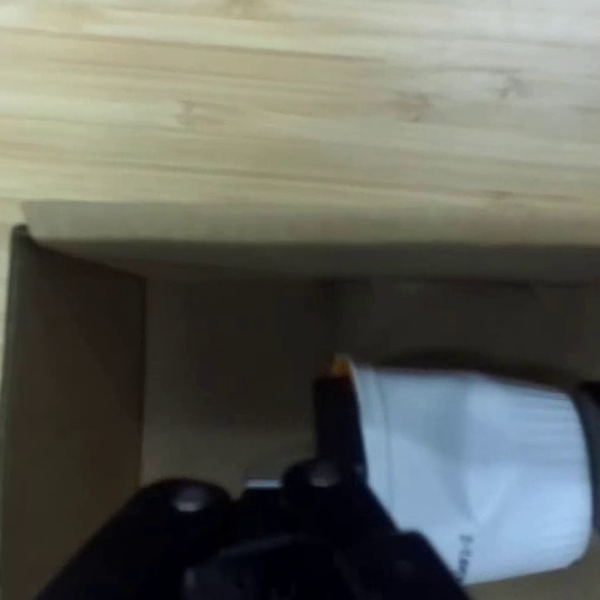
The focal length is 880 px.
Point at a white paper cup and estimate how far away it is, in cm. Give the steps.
Location: (471, 436)
Edges: (458, 371), (497, 578)
Apparent span = sqrt((497 - 458)^2 + (578 - 371)^2) = 211 px
Physical span: about 3.8 cm
Depth = focal length * physical span / apparent span = 880 * 3.8 / 211 = 15.8 cm
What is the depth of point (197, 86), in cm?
20.4
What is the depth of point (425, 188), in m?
0.198
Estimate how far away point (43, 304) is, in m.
0.145
